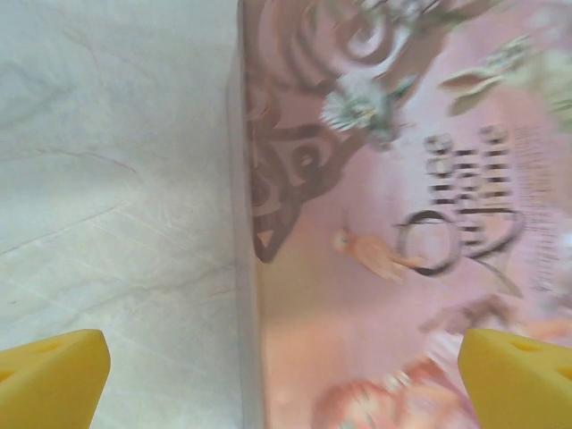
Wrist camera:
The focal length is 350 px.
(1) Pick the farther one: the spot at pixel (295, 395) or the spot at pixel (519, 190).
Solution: spot at pixel (519, 190)
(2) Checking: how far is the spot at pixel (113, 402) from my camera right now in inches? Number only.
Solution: 7.2
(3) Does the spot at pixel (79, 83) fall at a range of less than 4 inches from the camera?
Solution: no
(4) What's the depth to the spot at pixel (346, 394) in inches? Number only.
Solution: 4.8
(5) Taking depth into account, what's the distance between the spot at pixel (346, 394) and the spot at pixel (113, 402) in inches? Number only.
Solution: 5.1
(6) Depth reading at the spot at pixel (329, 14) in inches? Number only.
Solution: 5.2
